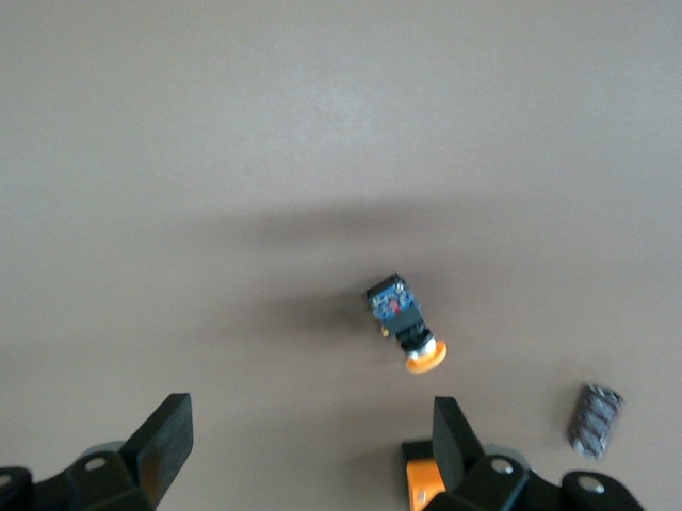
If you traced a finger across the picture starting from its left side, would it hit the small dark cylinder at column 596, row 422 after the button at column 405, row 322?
yes

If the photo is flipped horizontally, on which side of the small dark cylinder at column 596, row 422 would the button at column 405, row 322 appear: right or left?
right

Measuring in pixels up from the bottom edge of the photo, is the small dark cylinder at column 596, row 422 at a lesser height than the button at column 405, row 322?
yes

